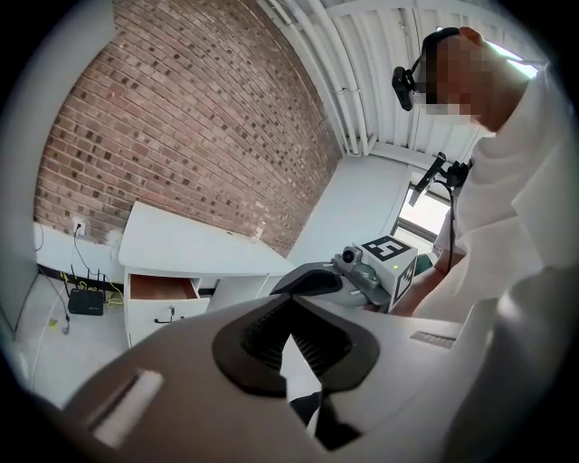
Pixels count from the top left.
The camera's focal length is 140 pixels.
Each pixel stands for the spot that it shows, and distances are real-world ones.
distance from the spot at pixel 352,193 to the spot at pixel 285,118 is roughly 54.1 in
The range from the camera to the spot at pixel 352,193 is 75.1 in.
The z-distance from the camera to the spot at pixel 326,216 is 80.3 in.
